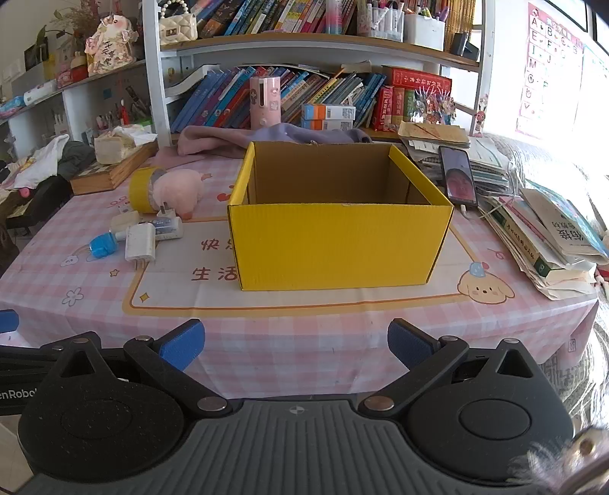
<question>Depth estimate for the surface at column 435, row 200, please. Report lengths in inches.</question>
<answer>12.2 inches</answer>
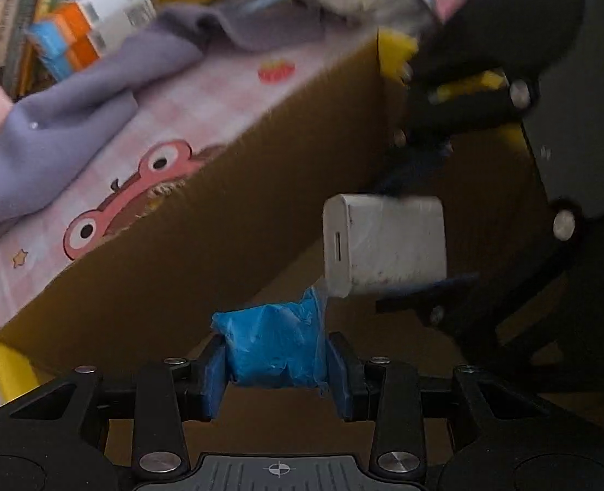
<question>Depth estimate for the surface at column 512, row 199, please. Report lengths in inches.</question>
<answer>7.2 inches</answer>
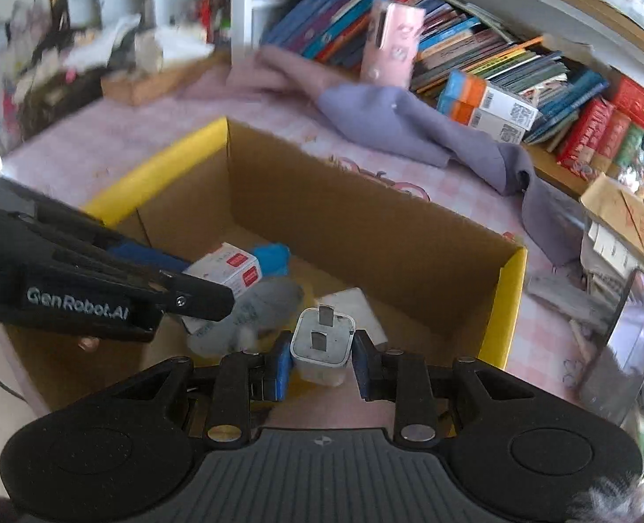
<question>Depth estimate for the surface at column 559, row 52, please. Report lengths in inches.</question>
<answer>13.4 inches</answer>
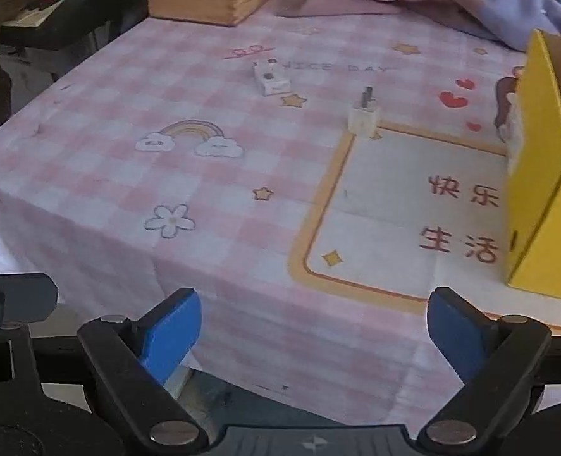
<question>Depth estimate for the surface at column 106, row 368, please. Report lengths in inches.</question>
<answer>2.9 inches</answer>
